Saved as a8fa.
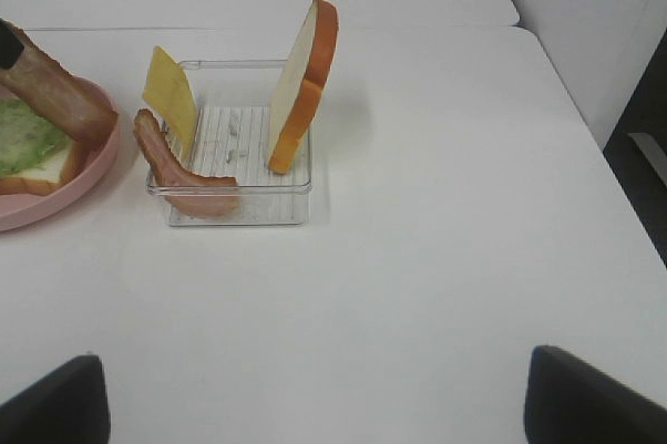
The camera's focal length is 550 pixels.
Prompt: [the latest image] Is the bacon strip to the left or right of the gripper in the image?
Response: left

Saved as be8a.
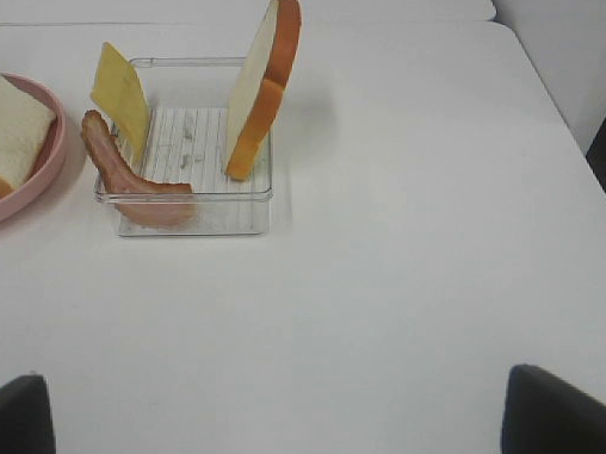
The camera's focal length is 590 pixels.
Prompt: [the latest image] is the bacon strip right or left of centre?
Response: left

